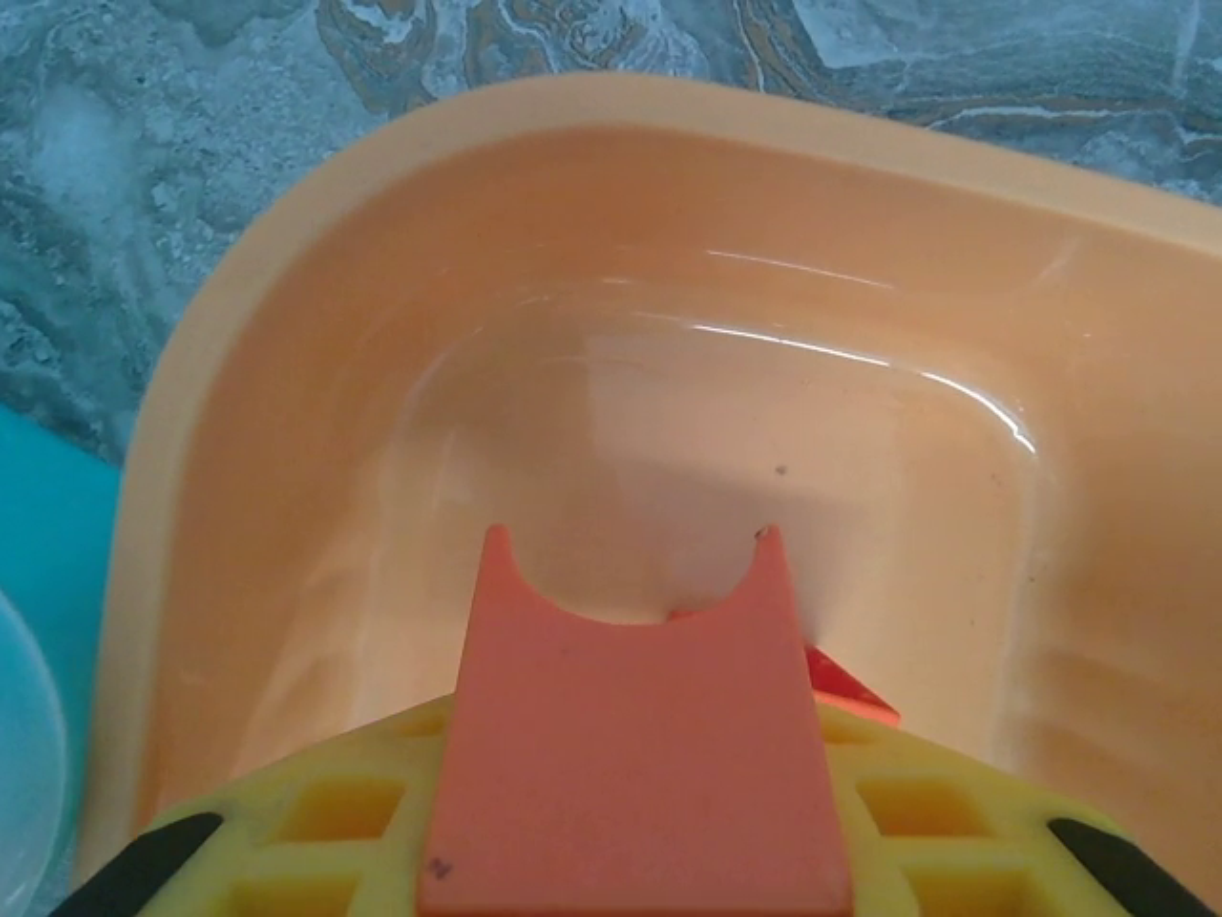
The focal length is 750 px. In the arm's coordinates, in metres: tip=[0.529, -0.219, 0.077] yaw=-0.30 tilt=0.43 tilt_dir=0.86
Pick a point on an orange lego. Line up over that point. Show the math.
Orange lego: at (638, 768)
Going straight down, the gripper lands at: (582, 631)
Gap right in the picture ≈ -0.006 m (measured parallel to the ground, though from here the point appears right of the landing spot)
Gap up in the picture ≈ 0.012 m (measured parallel to the ground, though from here the point appears below the landing spot)
Picture right, in the arm's axes = (cos(yaw), sin(yaw)) = (cos(-0.30), sin(-0.30)) = (0.955, -0.296)
Picture up, in the arm's axes = (-sin(yaw), cos(yaw)) = (0.296, 0.955)
Move = gap right × picture right + gap up × picture up = -0.006 × (0.955, -0.296) + 0.012 × (0.296, 0.955) = (-0.002, 0.013) m
Goal = tip + move = (0.529, -0.219) + (-0.002, 0.013) = (0.527, -0.206) m
Length of the move = √((-0.002)² + 0.013²) = 0.013 m
Lined up before the move (within 0.02 m)? 0.013 < 0.02, so yes
